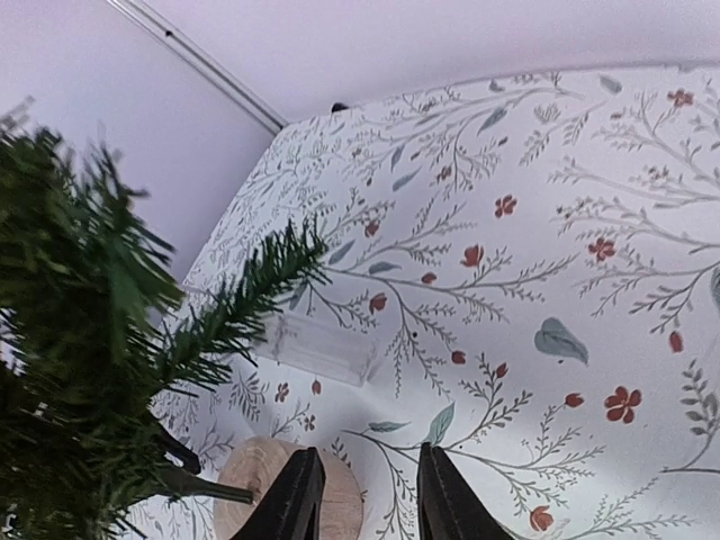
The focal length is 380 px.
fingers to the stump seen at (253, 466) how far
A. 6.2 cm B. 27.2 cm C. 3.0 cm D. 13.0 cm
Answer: D.
